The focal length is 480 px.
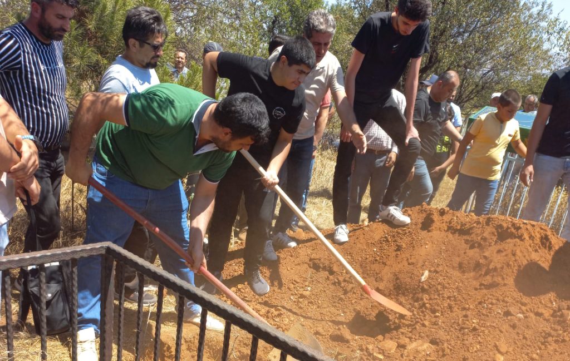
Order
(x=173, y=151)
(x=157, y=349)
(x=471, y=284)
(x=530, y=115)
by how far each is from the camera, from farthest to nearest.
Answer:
(x=530, y=115)
(x=471, y=284)
(x=173, y=151)
(x=157, y=349)

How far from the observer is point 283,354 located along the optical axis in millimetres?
1510

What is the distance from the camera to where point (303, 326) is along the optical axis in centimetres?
361

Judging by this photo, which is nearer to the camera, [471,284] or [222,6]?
[471,284]

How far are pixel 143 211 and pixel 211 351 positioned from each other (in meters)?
1.13

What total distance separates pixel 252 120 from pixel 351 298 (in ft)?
7.45

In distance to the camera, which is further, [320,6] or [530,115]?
[320,6]

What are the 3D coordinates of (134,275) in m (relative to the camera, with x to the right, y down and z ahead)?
(-1.14, 0.72, 3.64)

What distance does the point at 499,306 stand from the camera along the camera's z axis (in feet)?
11.4

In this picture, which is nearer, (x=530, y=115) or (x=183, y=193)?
(x=183, y=193)

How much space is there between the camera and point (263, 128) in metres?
2.36

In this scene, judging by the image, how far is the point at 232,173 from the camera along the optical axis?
11.6ft

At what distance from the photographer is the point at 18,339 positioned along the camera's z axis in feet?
8.86

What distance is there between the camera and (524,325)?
331 cm

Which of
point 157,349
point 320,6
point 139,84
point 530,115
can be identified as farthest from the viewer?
point 320,6

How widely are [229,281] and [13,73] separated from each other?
2.29 meters

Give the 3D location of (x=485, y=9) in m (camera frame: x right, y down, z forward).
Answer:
(5.39, -4.62, 12.96)

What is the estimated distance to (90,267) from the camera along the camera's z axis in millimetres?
2635

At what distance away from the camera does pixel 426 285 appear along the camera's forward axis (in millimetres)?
3863

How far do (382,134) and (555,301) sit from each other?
2437 millimetres

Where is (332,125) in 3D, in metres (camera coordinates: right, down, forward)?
(1.36, -1.58, 13.95)

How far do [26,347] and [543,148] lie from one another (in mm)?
4388

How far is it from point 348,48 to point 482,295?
12785 mm
